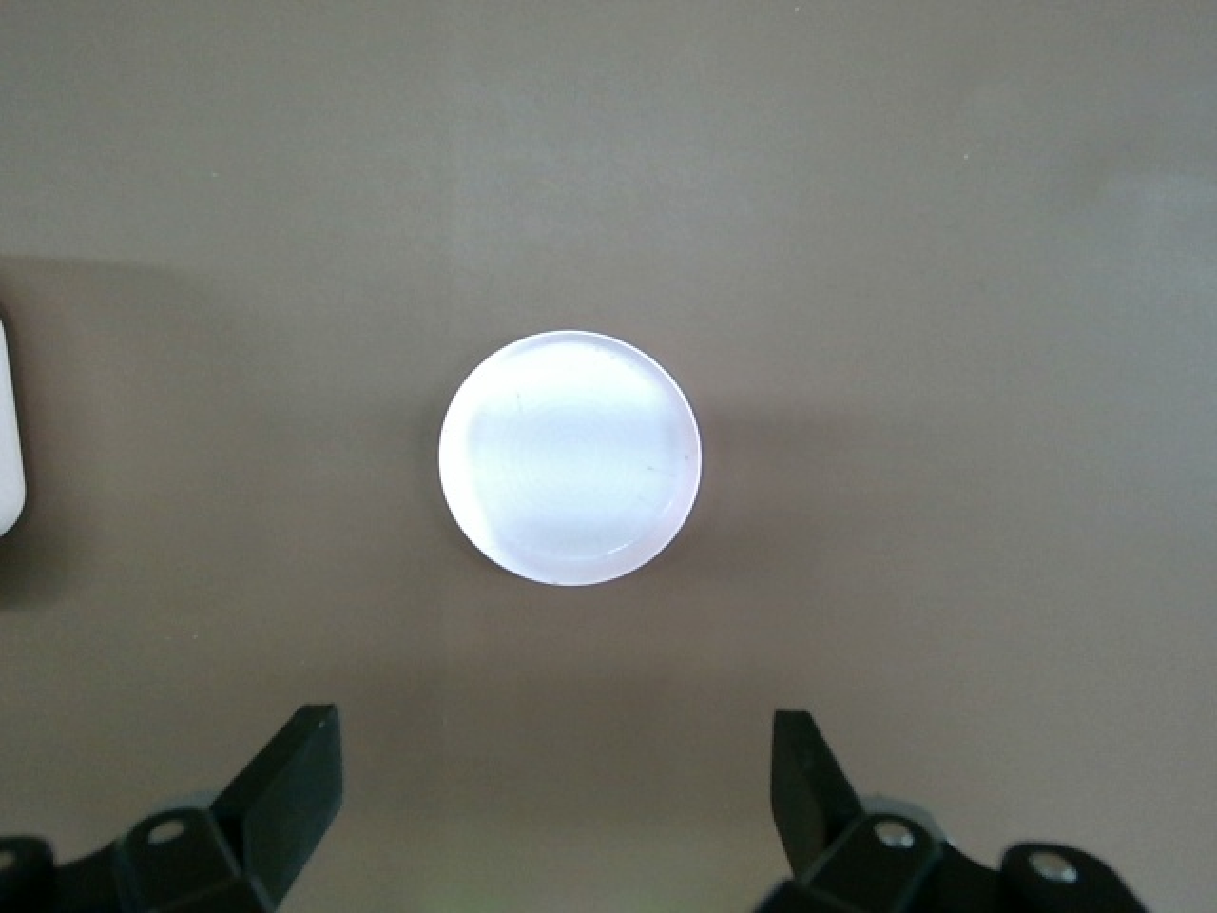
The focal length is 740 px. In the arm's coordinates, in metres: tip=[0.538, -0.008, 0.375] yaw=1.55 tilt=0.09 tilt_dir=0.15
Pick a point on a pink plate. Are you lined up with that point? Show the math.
Pink plate: pixel (569, 459)
Going straight down, the gripper lands at: (585, 439)
Gap right in the picture ≈ -0.013 m
Gap up in the picture ≈ -0.015 m
Picture right, in the arm's axes = (cos(yaw), sin(yaw)) = (cos(1.55), sin(1.55)) = (0.021, 1.000)
Picture up, in the arm's axes = (-sin(yaw), cos(yaw)) = (-1.000, 0.021)
Move = gap right × picture right + gap up × picture up = -0.013 × (0.021, 1.000) + (-0.015) × (-1.000, 0.021) = (0.015, -0.013) m
Goal = tip + move = (0.538, -0.008) + (0.015, -0.013) = (0.553, -0.021) m
Distance to move = √(0.015² + (-0.013)²) = 0.01985 m
Lined up (within 0.02 m)? 0.01985 < 0.02, so yes
